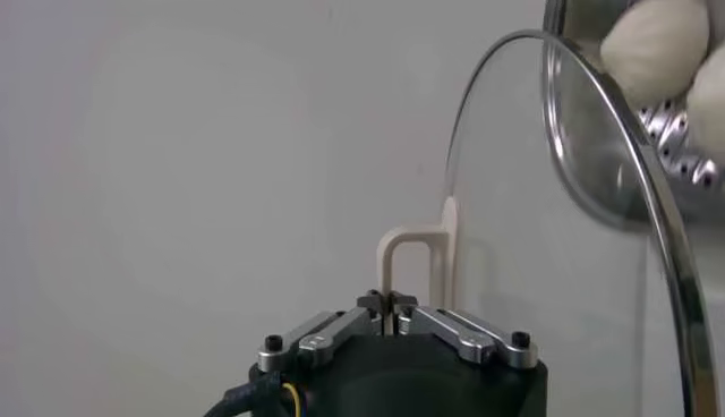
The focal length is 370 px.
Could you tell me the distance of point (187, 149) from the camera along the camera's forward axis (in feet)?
1.730

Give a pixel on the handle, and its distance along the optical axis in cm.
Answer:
[409, 252], 54.2 cm

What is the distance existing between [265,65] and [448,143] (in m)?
0.281

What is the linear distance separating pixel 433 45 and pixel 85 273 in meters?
0.589

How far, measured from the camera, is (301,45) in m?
0.521

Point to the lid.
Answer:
(544, 228)

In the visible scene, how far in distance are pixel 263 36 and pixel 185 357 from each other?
0.476 metres

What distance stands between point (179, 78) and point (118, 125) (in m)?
0.109

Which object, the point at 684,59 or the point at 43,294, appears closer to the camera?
the point at 684,59

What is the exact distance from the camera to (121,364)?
21.13 inches

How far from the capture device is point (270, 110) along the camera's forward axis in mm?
526

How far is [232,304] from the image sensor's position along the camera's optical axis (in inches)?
21.36

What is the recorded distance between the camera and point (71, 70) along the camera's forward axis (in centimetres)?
50.9

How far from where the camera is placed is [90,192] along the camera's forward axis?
1.704ft

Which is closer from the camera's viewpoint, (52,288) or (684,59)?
(684,59)

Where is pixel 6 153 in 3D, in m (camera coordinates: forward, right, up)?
(0.508, -0.495, 0.080)

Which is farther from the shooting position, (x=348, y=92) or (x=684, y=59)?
(x=348, y=92)

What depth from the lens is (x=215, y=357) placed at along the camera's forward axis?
1.790ft

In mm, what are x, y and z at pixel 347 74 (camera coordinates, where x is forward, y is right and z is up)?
(523, -27, 194)
